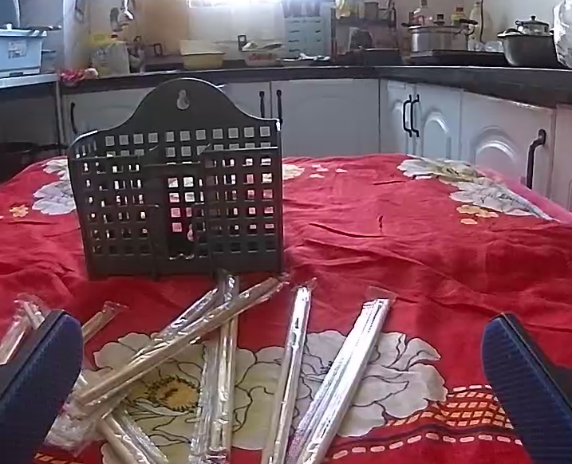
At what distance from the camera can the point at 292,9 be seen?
216.3 cm

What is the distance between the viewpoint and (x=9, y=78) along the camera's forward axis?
1.434 meters

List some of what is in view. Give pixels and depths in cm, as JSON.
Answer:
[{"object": "red flowered tablecloth", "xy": [488, 249], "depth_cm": 38.7}, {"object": "dark green perforated utensil holder", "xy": [181, 189], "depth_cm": 38.8}]

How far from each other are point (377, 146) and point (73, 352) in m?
1.801

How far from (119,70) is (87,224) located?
1872 mm

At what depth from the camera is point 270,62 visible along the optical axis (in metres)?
2.030

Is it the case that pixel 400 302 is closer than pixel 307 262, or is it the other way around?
pixel 400 302

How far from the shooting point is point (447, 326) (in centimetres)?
30.7

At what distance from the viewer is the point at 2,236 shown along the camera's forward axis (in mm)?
486

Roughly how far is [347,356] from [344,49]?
2069mm

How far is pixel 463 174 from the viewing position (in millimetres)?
684

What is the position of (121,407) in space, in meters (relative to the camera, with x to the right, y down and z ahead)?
(-0.086, 0.095, 0.238)

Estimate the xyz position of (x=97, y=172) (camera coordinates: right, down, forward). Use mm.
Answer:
(-152, -46, 374)

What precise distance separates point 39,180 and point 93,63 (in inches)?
68.06

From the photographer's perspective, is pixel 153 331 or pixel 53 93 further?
pixel 53 93

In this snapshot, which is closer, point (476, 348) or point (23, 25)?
point (476, 348)

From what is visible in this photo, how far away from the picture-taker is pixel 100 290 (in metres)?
0.368

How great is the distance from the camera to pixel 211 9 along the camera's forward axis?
7.145 feet
